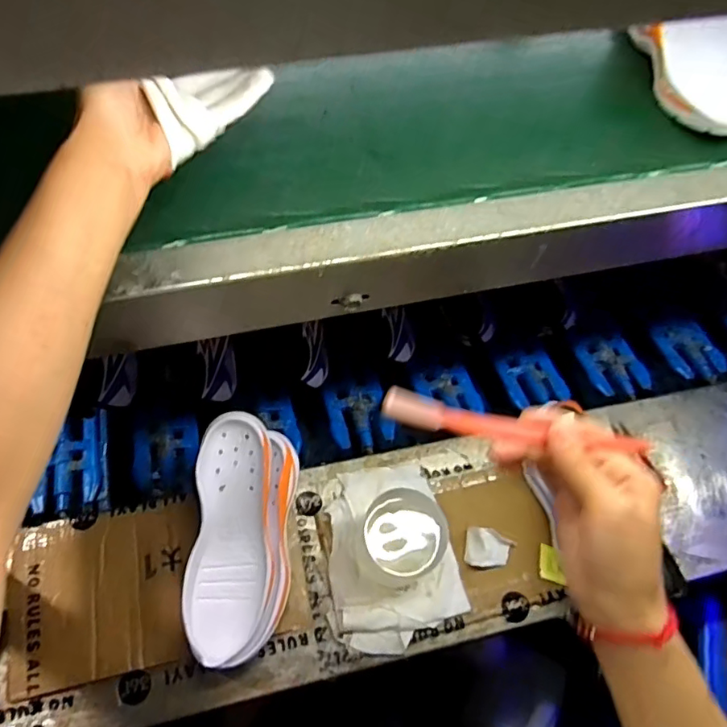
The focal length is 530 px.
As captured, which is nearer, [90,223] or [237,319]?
[90,223]

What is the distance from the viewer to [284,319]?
1.464 feet

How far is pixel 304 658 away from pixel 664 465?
543 mm

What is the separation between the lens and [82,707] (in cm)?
54.7

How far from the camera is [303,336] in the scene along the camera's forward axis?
0.775 m

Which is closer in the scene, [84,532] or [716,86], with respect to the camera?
[716,86]

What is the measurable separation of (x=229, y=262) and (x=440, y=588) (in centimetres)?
46.1

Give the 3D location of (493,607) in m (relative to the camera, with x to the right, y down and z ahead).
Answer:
(0.147, 0.282, 0.648)

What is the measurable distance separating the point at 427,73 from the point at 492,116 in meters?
0.088

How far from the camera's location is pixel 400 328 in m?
0.827

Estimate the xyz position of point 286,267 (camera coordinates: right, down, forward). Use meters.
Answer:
(-0.059, -0.072, 0.393)

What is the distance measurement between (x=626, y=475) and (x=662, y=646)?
90 mm

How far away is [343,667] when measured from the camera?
60.4 centimetres

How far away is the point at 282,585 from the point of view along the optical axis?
1.901 feet

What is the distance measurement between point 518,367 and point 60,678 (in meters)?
0.725

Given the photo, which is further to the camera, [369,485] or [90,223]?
[369,485]

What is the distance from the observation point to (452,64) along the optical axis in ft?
1.808

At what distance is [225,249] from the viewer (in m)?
0.395

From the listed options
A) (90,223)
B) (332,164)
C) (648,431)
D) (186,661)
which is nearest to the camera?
(90,223)

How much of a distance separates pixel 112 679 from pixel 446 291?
53.7 cm

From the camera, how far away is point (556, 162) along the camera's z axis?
48.8cm

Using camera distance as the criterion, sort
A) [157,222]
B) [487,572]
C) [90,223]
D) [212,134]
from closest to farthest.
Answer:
[90,223] < [212,134] < [157,222] < [487,572]

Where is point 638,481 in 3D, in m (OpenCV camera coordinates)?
(0.162, 0.070, 0.340)
